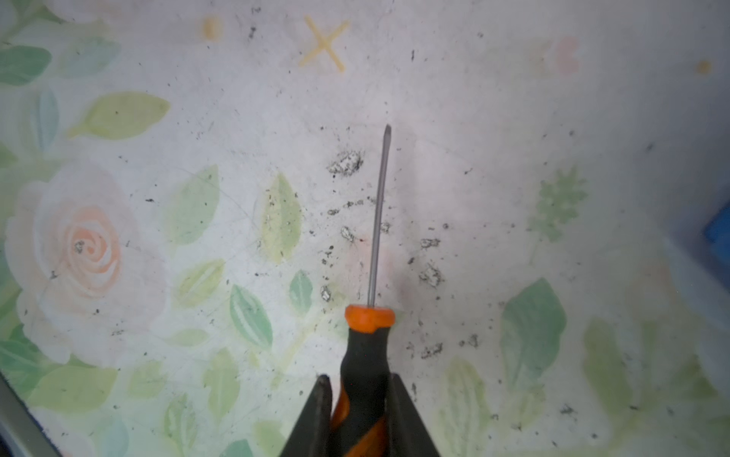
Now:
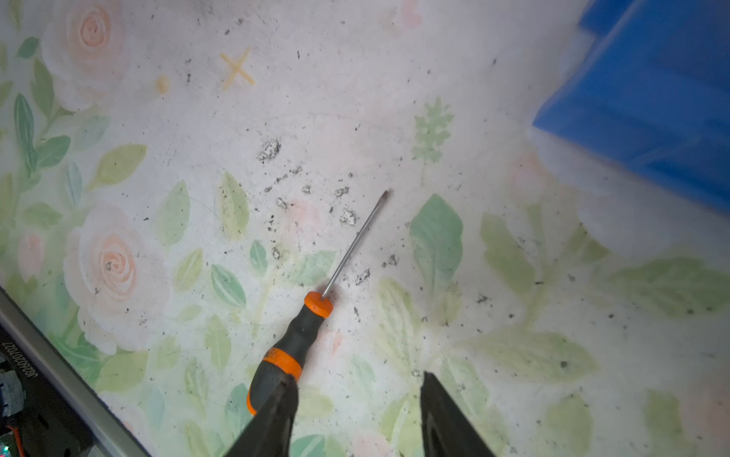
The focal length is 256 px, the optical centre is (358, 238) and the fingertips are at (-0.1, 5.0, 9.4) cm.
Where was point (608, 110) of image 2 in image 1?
out of view
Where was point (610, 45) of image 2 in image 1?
out of view
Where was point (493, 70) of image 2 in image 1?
[646, 156]
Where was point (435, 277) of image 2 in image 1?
[519, 372]
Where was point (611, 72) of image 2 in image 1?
out of view
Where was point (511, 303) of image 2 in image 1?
[598, 422]
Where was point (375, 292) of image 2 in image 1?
[443, 372]
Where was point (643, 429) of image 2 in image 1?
out of view
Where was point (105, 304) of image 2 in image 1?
[65, 296]
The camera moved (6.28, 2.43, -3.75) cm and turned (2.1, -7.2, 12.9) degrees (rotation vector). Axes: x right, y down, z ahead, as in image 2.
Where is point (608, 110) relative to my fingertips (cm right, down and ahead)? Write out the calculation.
Same point in image 1: out of view, so can't triangulate
Estimated depth ≈ 8.7 cm
Right of the camera ≈ 8.5 cm
Down from the camera ≈ -4.1 cm
Offset = (right, down, depth) - fingertips = (8.5, -4.1, 8.7) - (-0.1, 5.0, 9.4) = (8.6, -9.1, -0.7) cm
Between the fingers? no
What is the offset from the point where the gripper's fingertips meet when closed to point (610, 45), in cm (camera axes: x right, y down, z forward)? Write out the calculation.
Same point in image 1: out of view, so can't triangulate
Estimated depth ≈ 7.5 cm
Right of the camera ≈ 7.4 cm
Down from the camera ≈ -5.3 cm
Offset = (right, down, depth) - fingertips = (7.4, -5.3, 7.5) - (-0.1, 5.0, 9.4) = (7.5, -10.3, -1.9) cm
Between the fingers? no
